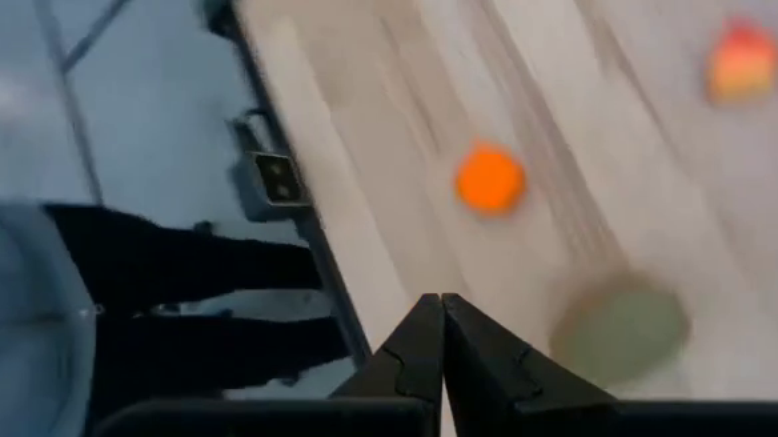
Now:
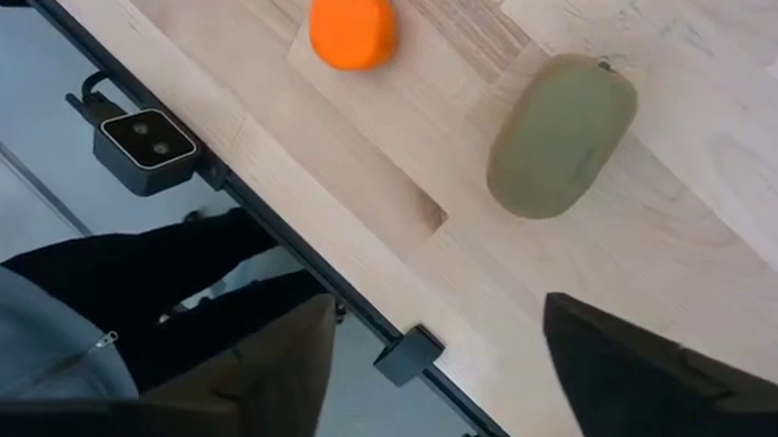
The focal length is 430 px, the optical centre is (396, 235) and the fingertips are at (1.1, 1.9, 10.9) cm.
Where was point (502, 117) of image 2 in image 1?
[569, 295]
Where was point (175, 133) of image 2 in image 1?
[293, 181]
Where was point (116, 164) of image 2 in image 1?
[247, 189]
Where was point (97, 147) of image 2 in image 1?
[241, 172]
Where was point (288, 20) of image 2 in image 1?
[433, 144]
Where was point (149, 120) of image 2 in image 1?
[283, 165]
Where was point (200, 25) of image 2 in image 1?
[362, 117]
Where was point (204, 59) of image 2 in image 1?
[350, 140]
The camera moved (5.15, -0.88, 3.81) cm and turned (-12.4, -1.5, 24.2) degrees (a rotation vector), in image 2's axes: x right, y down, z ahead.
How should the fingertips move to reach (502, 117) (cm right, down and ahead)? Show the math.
Same point in image 1: (569, 295)
Lens distortion: small
Corrected for the turn = (569, 295) rotated by (12.4, 1.5, -24.2) degrees = (574, 124)
Disparity in x = 574 − 502 = 72 px
Pixels from centre = 574 − 396 = 178 px
Depth = (focal length × move right − pixels from centre × move ahead) ÷ disparity = (430 × 5.15 − 178 × 3.81) ÷ 72 = (2214.5 − 678.18) ÷ 72 = 1536.32 ÷ 72 = 21.3 cm
Right of the camera = (x − centre x) × depth ÷ focal length = (502 − 396) × 21.3 ÷ 430 = 5.3 cm
Down from the camera = (y − centre y) × depth ÷ focal length = (117 − 235) × 21.3 ÷ 430 = -5.8 cm
Offset = (right, down, depth) − fingertips = (5.3, -5.8, 21.3) − (1.1, 1.9, 10.9) = (4.2, -7.7, 10.4) cm
Would closing now pinch that exact spot? no
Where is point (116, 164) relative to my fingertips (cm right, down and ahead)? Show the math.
Same point in image 1: (247, 189)
Lens distortion: small
Corrected for the turn = (247, 189) rotated by (12.4, 1.5, -24.2) degrees = (229, 161)
Disparity in x = 229 − 116 = 113 px
Pixels from centre = 229 − 396 = -167 px
Depth = (focal length × move right − pixels from centre × move ahead) ÷ disparity = (430 × 5.15 − (-167) × 3.81) ÷ 113 = (2214.5 − (-636.27)) ÷ 113 = 2850.77 ÷ 113 = 25.2 cm
Right of the camera ≈ -16.6 cm
Down from the camera ≈ -4.2 cm
Offset = (right, down, depth) − fingertips = (-16.6, -4.2, 25.2) − (1.1, 1.9, 10.9) = (-17.7, -6.1, 14.3) cm
Would closing now pinch that exact spot? no
